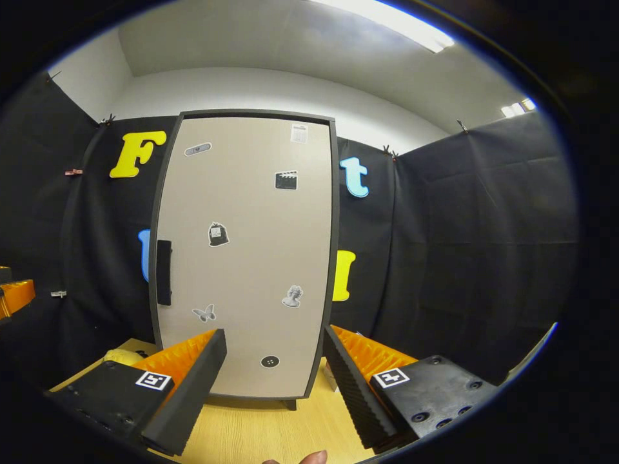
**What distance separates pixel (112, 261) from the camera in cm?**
63.0

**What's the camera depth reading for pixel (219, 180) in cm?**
36.3

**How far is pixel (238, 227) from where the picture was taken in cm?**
36.9

